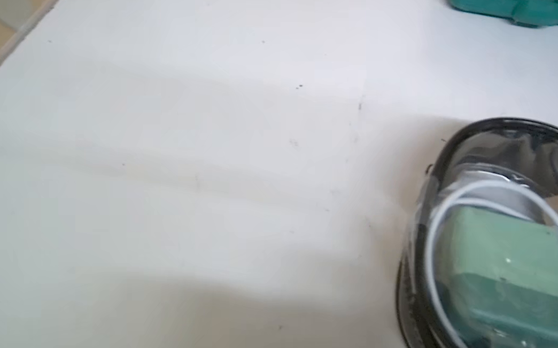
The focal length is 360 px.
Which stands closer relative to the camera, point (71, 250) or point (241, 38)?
point (71, 250)

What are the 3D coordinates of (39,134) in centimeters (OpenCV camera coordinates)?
(-12.9, -2.0, 20.8)

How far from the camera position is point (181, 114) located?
20.6 cm

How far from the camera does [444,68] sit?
0.208 meters

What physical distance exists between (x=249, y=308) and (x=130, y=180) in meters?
0.087

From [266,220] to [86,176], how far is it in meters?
0.095

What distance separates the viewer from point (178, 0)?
0.265 m

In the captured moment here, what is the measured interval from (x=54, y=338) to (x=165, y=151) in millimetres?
89

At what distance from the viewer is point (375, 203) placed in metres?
0.165

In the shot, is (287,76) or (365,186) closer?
(365,186)

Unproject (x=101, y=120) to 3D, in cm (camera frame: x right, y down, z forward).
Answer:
(-9.7, -2.8, 21.0)

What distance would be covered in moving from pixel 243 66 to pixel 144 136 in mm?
70

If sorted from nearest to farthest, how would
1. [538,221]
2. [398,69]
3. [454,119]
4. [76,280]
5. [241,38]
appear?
[538,221], [76,280], [454,119], [398,69], [241,38]

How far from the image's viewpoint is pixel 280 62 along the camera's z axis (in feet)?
0.726

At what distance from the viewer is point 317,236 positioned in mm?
160

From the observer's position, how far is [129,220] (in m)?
0.174

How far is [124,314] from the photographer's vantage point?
152 mm
